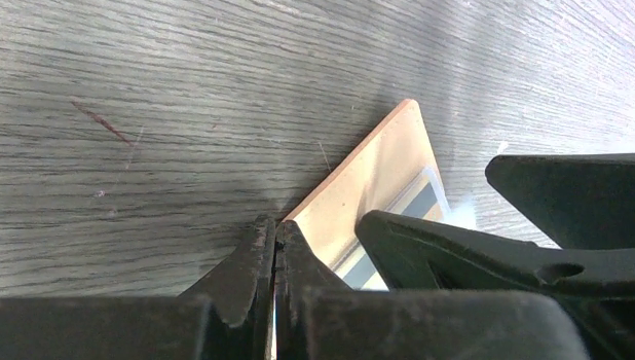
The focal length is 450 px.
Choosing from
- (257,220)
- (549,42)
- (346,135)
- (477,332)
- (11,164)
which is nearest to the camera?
(477,332)

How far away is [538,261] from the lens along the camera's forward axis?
0.11 m

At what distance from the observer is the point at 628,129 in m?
0.44

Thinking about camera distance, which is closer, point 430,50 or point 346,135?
point 346,135

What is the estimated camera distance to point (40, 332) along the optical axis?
1.24 inches

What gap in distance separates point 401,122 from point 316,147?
0.04 meters

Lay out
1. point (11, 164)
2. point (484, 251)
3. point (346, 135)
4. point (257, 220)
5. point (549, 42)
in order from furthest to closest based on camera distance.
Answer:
point (549, 42) → point (346, 135) → point (257, 220) → point (484, 251) → point (11, 164)

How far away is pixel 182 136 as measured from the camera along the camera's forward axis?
0.12 metres

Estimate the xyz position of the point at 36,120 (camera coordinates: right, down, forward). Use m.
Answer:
(-0.062, -0.013, 0.092)

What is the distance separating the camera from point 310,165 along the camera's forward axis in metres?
0.16

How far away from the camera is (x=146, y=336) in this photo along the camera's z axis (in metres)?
0.03

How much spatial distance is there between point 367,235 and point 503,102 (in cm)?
13.0

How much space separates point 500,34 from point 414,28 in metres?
0.07

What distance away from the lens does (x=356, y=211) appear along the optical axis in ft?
0.57

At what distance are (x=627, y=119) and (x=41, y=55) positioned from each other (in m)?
0.49

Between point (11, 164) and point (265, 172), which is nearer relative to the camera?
point (11, 164)

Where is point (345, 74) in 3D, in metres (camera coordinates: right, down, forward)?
(0.009, -0.037, 0.156)

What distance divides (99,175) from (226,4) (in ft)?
0.18

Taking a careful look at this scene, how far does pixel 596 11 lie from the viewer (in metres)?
0.30

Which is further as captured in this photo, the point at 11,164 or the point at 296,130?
the point at 296,130

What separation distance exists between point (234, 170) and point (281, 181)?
0.065 ft

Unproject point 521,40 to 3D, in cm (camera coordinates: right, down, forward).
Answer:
(10.6, -7.3, 24.0)

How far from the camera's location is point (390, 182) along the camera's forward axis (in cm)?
18.6
